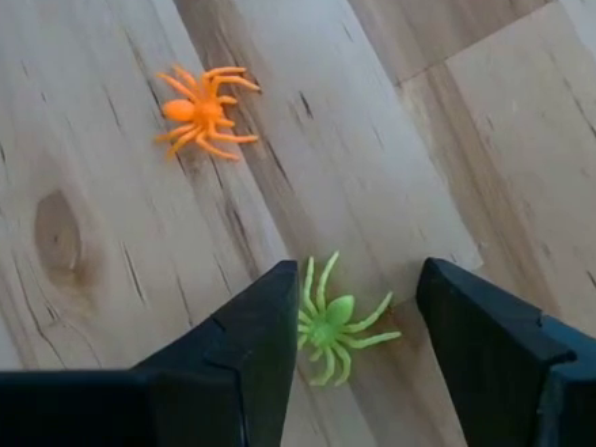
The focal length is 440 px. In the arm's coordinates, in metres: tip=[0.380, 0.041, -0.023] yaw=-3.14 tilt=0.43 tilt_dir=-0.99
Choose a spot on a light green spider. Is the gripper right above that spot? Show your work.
Light green spider: at (336, 325)
Where the gripper would land: (370, 277)
Gap right in the image ~ -0.005 m
Gap up in the image ~ -0.008 m
Image right, in the arm's axes = (cos(yaw), sin(yaw)) = (cos(-3.14), sin(-3.14)) = (-1.000, -0.002)
Image up, in the arm's axes = (-sin(yaw), cos(yaw)) = (0.002, -1.000)
Move = gap right * image right + gap up * image up = -0.005 * (-1.000, -0.002) + (-0.008) * (0.002, -1.000) = (0.005, 0.008) m
Target = tip + move = (0.380, 0.041) + (0.005, 0.008) = (0.385, 0.049) m
Distance to move = sqrt(0.005**2 + 0.008**2) = 0.009 m
Lined up (within 0.02 m)? 0.009 < 0.02, so yes
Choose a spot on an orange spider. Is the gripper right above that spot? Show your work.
Orange spider: at (204, 112)
Where the gripper would land: (370, 277)
Gap right in the image ~ -0.035 m
Gap up in the image ~ 0.038 m
Image right, in the arm's axes = (cos(yaw), sin(yaw)) = (cos(-3.14), sin(-3.14)) = (-1.000, -0.002)
Image up, in the arm's axes = (-sin(yaw), cos(yaw)) = (0.002, -1.000)
Move = gap right * image right + gap up * image up = -0.035 * (-1.000, -0.002) + 0.038 * (0.002, -1.000) = (0.035, -0.038) m
Target = tip + move = (0.380, 0.041) + (0.035, -0.038) = (0.415, 0.003) m
Distance to move = sqrt(0.035**2 + (-0.038)**2) = 0.052 m
Lined up (within 0.02 m)? 0.052 >= 0.02, so no
